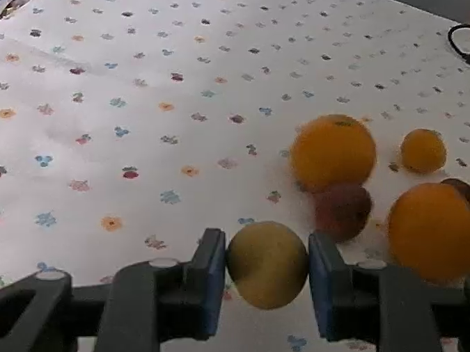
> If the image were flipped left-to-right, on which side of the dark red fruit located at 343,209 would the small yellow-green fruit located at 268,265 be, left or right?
right
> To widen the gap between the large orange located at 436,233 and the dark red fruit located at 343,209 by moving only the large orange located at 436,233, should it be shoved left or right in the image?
right
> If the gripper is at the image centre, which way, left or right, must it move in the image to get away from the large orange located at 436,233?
left
